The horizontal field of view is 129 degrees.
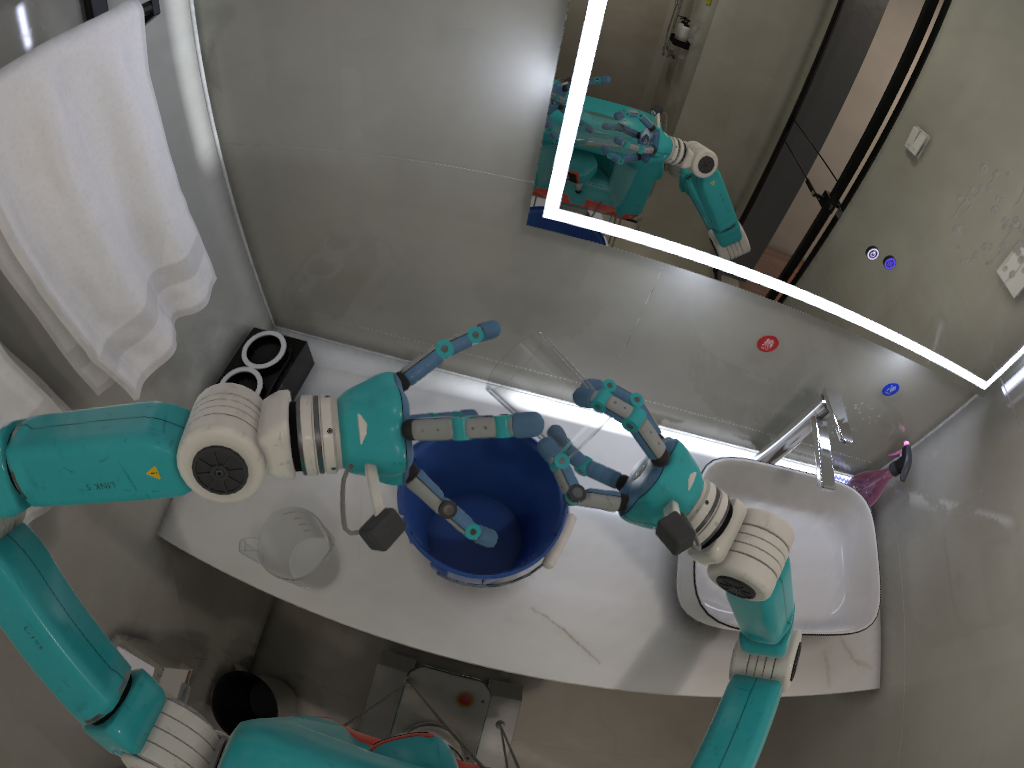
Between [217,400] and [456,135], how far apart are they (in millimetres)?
477

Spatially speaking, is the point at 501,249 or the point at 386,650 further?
the point at 386,650

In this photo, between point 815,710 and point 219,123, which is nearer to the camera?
point 219,123

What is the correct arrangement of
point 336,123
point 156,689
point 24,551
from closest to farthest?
point 24,551
point 156,689
point 336,123

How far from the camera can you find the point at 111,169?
0.324m

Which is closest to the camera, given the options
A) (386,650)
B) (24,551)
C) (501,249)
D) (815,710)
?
(24,551)

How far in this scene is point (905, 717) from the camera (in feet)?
1.720

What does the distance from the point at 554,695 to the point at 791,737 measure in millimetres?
768

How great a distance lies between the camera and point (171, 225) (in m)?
0.432

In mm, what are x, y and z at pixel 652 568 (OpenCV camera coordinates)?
(272, 357, 802)

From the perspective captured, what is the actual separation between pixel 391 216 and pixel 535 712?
145.1 centimetres

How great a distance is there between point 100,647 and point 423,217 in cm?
72.0

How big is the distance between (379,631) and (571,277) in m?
0.681

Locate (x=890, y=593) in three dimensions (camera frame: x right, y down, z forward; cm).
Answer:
(91.9, 50.8, 74.9)

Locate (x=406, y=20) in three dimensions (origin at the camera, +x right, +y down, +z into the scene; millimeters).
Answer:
(-133, -457, 434)

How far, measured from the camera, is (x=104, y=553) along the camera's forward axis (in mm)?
535

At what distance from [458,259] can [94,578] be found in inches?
34.63

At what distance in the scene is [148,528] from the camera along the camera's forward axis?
661 mm

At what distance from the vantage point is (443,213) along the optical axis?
67.6 cm

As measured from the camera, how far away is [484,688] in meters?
1.046

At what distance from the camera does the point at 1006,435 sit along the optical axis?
1.738ft

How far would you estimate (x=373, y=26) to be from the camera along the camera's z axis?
44.3cm

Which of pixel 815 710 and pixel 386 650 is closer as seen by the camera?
pixel 815 710
